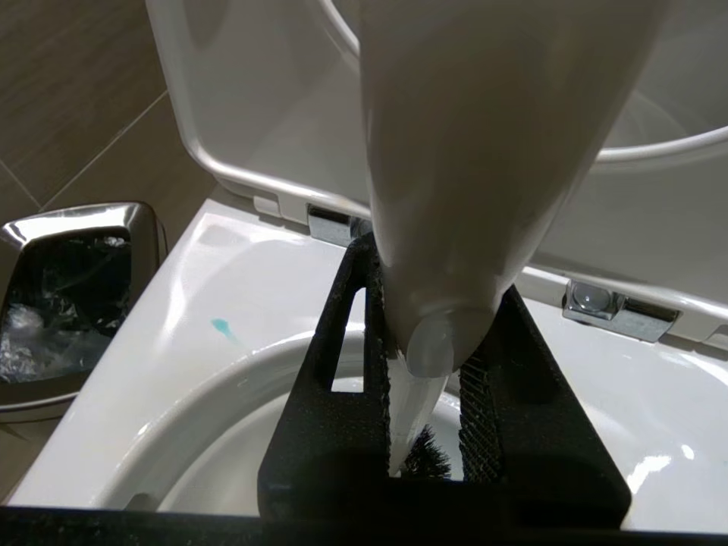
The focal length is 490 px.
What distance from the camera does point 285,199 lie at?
12.75 inches

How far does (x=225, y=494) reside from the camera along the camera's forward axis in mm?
341

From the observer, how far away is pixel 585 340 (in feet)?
0.964

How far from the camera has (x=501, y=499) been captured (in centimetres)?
6.4

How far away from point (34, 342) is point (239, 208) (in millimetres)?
288

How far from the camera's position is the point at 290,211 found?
330 millimetres

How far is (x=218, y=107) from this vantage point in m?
0.289

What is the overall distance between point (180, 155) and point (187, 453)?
1.809 feet

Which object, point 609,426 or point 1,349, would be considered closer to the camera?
point 609,426

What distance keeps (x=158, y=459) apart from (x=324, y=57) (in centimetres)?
24.4

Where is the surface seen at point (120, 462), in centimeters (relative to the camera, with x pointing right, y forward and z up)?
(-13.4, 26.8, -10.4)

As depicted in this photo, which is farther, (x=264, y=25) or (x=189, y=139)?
(x=189, y=139)

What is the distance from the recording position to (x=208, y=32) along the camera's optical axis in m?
0.252

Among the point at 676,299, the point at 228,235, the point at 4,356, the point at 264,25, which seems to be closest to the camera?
the point at 264,25

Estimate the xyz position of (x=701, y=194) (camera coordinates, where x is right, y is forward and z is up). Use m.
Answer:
(0.150, 0.212, 0.035)

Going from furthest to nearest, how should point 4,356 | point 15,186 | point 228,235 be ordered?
point 15,186, point 4,356, point 228,235

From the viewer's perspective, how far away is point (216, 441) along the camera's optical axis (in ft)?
1.079

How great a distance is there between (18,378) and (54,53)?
1.124 ft

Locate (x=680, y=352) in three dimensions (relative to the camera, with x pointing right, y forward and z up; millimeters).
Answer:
(190, 287, -47)

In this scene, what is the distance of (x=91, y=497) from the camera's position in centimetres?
25.9

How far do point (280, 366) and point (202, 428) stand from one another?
0.062 metres

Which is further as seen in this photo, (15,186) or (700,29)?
(15,186)

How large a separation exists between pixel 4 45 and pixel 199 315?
0.389 metres
